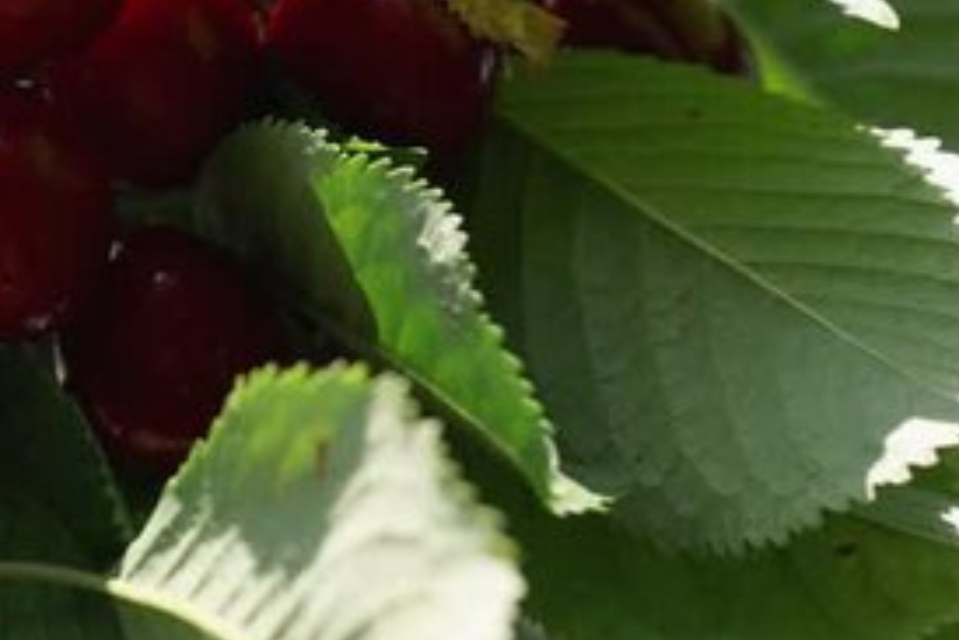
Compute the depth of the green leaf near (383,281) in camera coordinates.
35.2 cm.
